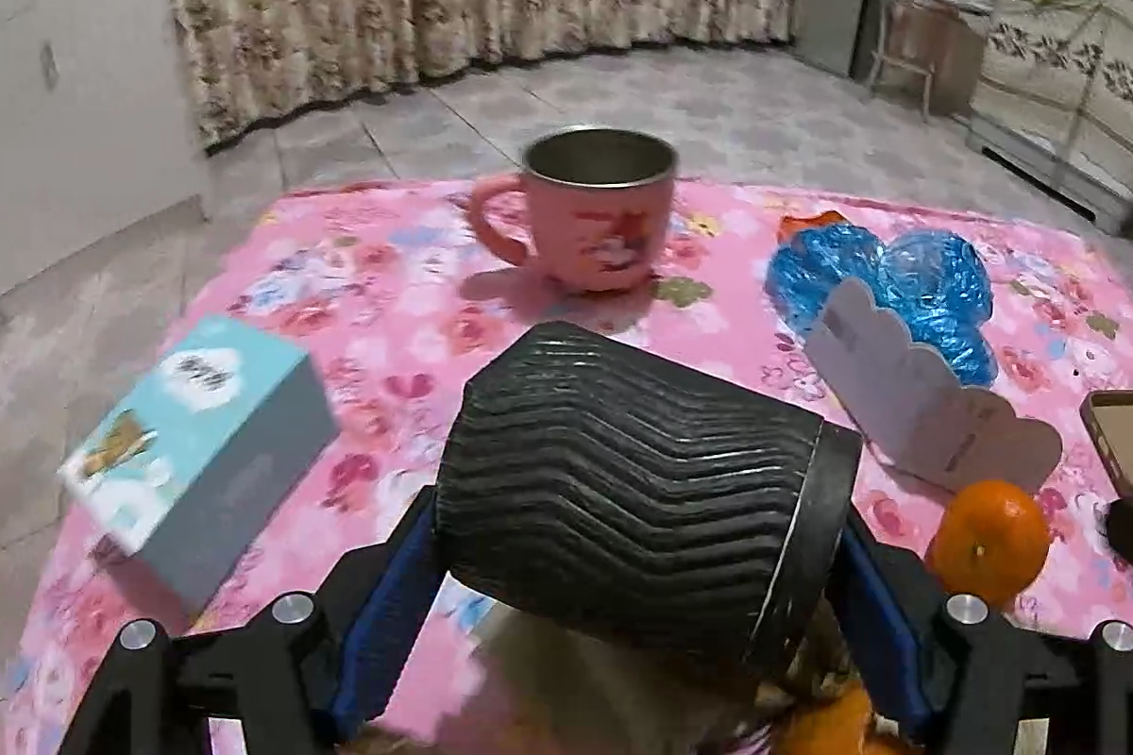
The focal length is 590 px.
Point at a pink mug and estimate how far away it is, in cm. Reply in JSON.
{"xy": [600, 217], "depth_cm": 26.2}
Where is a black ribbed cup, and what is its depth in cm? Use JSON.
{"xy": [628, 481], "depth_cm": 9.7}
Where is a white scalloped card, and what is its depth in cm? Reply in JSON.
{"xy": [921, 396], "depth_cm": 21.1}
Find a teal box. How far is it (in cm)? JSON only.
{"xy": [194, 444], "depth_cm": 16.2}
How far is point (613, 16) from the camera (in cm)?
223.6
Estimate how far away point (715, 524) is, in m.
0.093
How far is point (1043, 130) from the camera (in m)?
1.586
